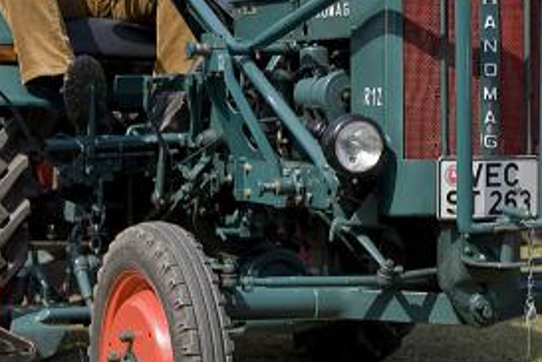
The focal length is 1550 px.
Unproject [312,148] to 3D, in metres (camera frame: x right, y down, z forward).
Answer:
(0.11, -0.09, 4.09)

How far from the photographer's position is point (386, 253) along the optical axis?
14.1ft

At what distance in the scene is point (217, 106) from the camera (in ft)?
14.9

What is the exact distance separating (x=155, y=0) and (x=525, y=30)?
1527 mm

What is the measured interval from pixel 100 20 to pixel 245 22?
2.04ft

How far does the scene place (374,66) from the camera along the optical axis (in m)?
4.02

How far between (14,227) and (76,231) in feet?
0.81

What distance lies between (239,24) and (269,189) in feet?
2.46

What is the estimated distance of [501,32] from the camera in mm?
3982

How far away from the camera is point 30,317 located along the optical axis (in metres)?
4.63

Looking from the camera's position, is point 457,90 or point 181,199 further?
point 181,199

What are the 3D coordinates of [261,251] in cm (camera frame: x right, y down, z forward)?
(-3, 22, 475)

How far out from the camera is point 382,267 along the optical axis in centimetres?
397

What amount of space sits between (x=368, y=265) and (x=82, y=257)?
1.06 meters

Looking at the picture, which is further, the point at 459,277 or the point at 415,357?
the point at 415,357

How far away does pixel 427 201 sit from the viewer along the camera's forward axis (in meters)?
3.94

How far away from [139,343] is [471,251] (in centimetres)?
88

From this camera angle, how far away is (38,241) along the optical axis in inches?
211

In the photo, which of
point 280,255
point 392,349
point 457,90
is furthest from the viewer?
point 392,349

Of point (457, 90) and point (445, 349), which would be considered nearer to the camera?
point (457, 90)

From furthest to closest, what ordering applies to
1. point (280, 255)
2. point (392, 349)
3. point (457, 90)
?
point (392, 349) > point (280, 255) > point (457, 90)

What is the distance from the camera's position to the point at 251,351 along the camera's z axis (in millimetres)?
6307

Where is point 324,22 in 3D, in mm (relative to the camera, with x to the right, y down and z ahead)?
(148, -435, 4265)
